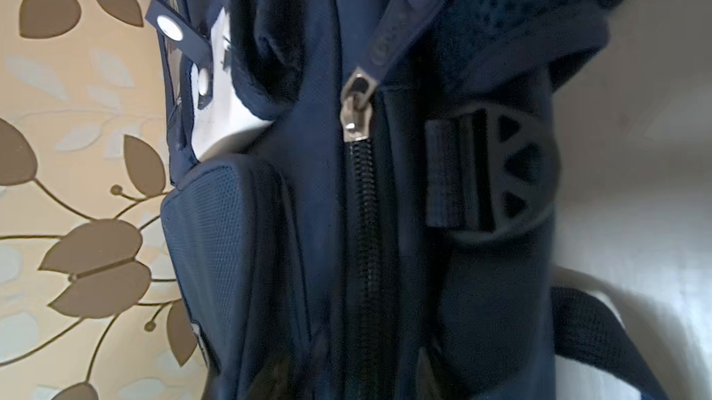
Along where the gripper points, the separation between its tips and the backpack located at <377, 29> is 3.3 cm.
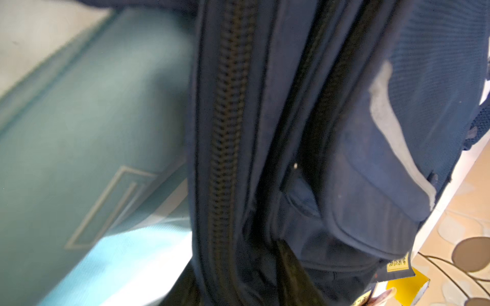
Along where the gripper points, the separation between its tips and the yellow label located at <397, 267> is 13.5 cm.
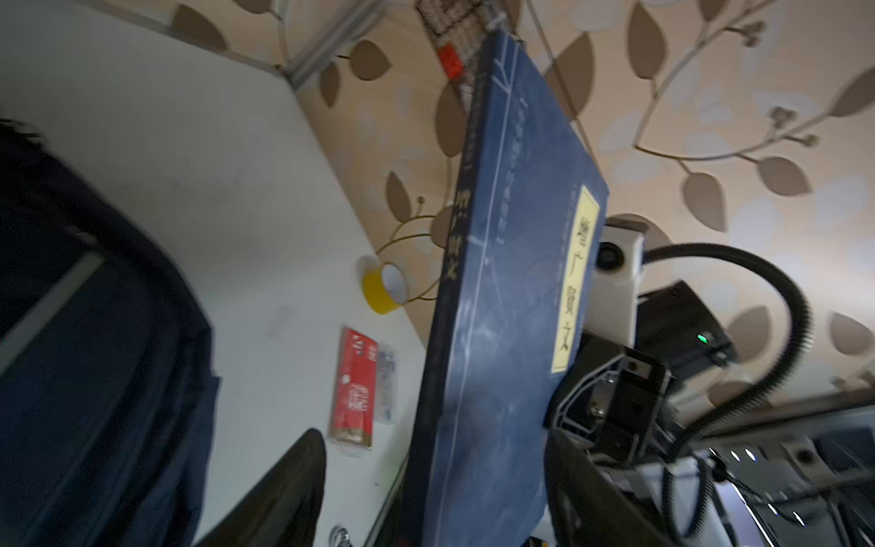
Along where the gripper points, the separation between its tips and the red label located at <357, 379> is 29.7 cm.
